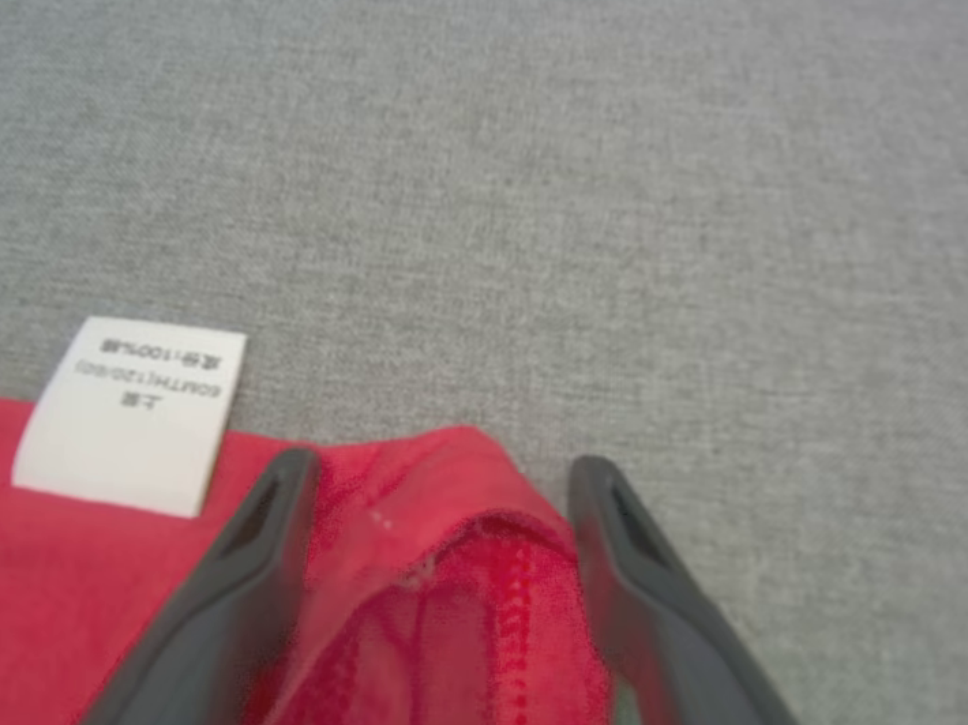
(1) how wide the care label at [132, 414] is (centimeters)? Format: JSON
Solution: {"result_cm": 2.9}
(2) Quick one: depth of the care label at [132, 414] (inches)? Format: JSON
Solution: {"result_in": 3.9}
